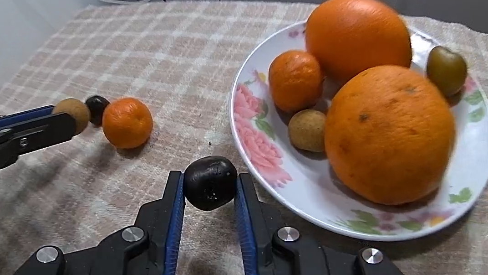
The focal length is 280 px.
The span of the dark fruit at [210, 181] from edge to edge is 0.9 in.
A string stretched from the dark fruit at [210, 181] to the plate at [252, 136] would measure 2.0 in.
